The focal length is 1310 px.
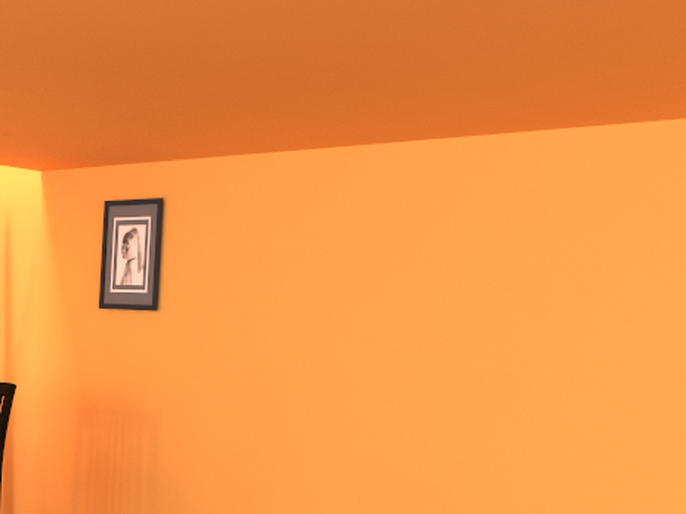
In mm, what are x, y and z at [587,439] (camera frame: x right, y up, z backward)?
(731, -550, -3986)

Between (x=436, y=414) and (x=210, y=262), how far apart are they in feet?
4.01

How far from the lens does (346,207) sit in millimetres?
4673

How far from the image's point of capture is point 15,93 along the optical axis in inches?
154

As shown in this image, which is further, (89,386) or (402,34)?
(89,386)

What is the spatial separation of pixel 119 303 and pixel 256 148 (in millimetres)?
1020

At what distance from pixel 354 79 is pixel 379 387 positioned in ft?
4.48

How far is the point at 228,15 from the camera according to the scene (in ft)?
9.39

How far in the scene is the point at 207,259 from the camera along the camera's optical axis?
511cm

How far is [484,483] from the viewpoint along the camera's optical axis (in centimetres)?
420

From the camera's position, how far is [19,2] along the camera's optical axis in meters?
2.81

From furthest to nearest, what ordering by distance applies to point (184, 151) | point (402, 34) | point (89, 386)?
1. point (89, 386)
2. point (184, 151)
3. point (402, 34)

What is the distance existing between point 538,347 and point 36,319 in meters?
2.59

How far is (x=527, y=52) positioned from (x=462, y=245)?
130 centimetres

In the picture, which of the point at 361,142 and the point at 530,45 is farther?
the point at 361,142

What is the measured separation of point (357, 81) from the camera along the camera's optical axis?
3534 millimetres

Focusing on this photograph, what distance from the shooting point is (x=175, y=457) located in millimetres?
5135

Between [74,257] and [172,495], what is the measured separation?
1.18 m

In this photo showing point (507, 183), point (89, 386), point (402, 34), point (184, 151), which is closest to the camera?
point (402, 34)

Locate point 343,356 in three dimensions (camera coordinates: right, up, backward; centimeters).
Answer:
(0, -35, -462)

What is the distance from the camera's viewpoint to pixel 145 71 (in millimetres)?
3503

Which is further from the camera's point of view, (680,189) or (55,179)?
(55,179)

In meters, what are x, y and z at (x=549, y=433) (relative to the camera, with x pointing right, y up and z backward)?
(0.63, -0.54, -4.07)
